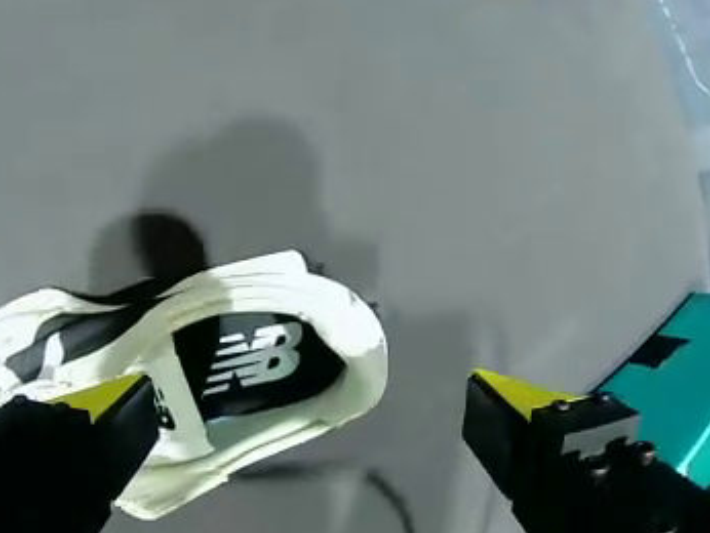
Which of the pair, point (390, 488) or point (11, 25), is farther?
point (390, 488)

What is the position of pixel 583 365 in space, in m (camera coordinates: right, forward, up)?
(0.217, 0.365, -0.098)

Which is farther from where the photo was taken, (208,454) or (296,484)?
(296,484)

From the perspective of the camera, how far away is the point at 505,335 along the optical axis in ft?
1.075

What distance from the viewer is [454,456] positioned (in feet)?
1.048

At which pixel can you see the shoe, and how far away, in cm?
(239, 359), 22.0 cm

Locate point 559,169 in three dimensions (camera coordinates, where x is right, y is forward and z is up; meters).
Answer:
(0.179, 0.342, 0.080)

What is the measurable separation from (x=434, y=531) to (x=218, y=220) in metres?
0.307

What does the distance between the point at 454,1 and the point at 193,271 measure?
0.948 feet

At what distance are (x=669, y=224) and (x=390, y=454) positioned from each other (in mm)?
402

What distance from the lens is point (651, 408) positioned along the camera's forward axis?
0.305 metres

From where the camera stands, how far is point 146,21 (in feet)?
0.740

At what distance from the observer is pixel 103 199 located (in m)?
0.226

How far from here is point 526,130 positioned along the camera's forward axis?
0.328 m

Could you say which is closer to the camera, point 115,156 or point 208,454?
point 208,454

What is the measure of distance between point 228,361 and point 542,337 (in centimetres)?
25.7

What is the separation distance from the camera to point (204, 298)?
0.168 m

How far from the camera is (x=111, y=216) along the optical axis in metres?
0.228
